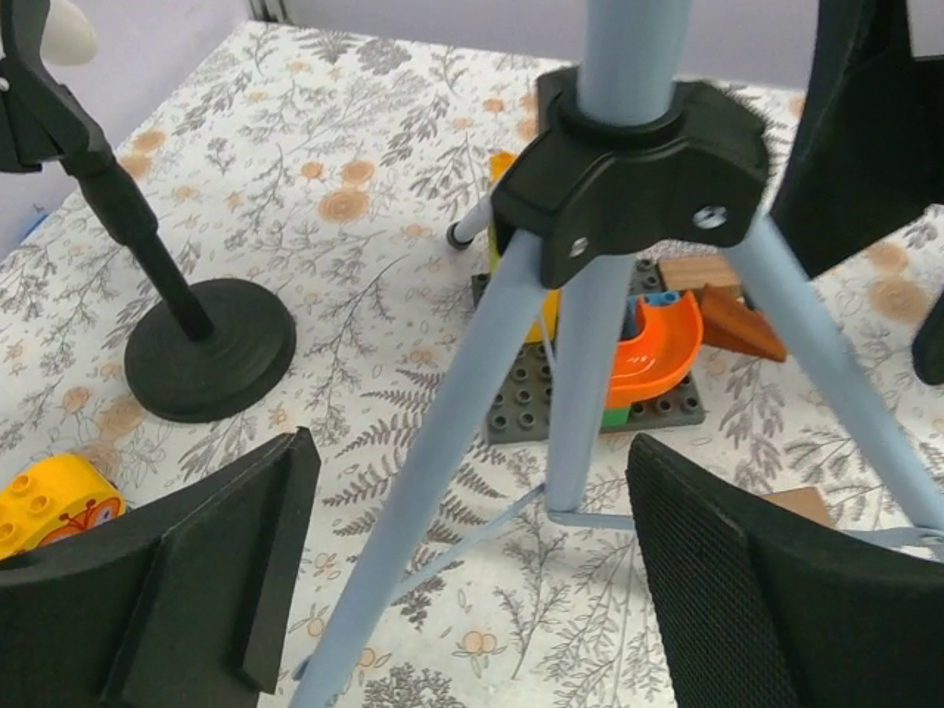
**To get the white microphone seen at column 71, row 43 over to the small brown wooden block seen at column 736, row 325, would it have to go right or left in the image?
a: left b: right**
b

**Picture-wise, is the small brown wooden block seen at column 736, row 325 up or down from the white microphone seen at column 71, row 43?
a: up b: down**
b

